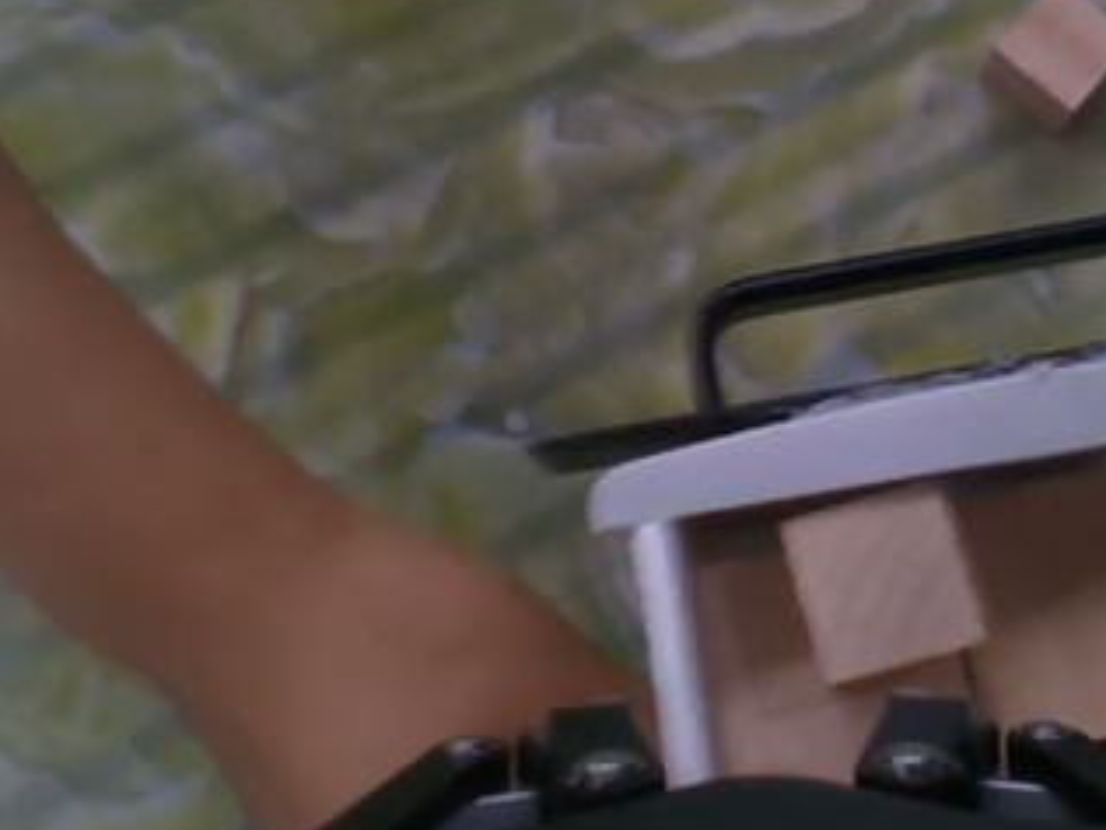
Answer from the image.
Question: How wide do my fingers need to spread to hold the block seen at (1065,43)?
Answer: 3.0 cm

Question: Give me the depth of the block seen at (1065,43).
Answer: 46.7 cm

